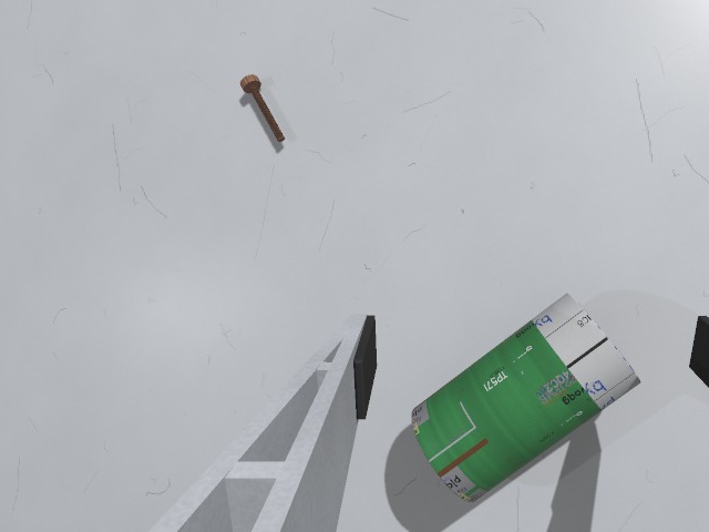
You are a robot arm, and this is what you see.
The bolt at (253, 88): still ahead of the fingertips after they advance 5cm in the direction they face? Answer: yes
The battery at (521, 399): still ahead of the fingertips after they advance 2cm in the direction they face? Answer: no
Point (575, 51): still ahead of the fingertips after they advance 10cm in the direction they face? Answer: no
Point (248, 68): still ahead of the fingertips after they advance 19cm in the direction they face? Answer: no
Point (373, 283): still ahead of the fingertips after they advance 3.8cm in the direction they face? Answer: yes
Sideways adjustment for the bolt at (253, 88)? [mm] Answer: left: 93
